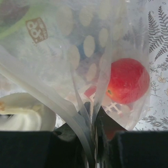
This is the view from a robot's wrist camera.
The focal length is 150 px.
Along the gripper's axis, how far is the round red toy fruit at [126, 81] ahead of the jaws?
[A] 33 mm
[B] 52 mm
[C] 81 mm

[C]

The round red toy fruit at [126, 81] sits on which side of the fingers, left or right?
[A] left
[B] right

[B]

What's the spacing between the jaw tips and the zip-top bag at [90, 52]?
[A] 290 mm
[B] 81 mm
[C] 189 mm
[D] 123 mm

[C]

